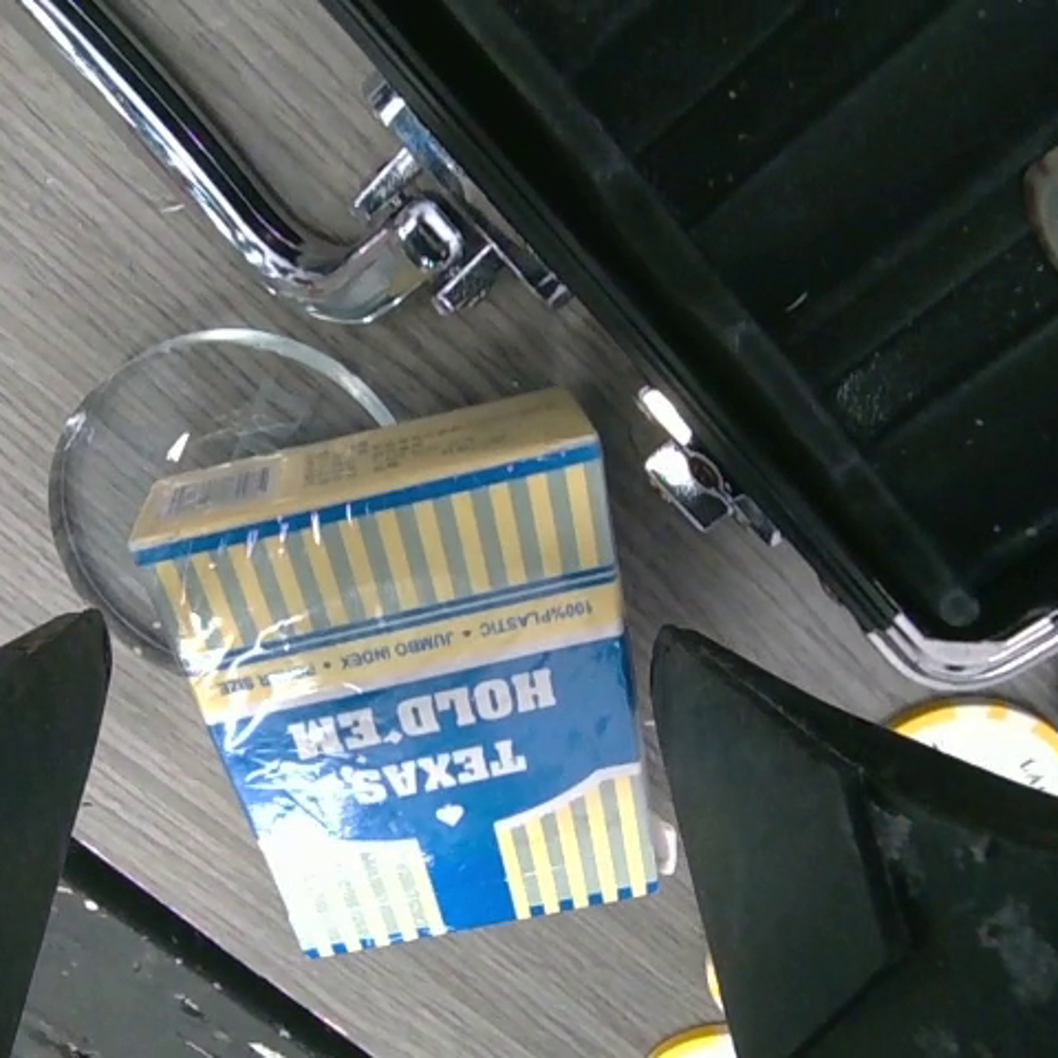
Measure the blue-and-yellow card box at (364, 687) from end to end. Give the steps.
Physical size ≈ 6.5 cm
Edge pixels: (203, 718), (627, 638)
Size in the image = √((627 − 203)² + (718 − 638)²) = 431 px
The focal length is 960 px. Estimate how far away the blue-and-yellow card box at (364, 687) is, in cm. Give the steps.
Distance from the camera = focal length × physical size / size in the image = 960 × 6.5 / 431 = 14.5 cm
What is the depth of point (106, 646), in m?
0.154
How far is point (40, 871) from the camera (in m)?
0.124
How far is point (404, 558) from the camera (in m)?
0.132
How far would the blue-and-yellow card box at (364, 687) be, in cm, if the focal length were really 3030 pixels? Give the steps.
Distance from the camera = focal length × physical size / size in the image = 3030 × 6.5 / 431 = 45.7 cm
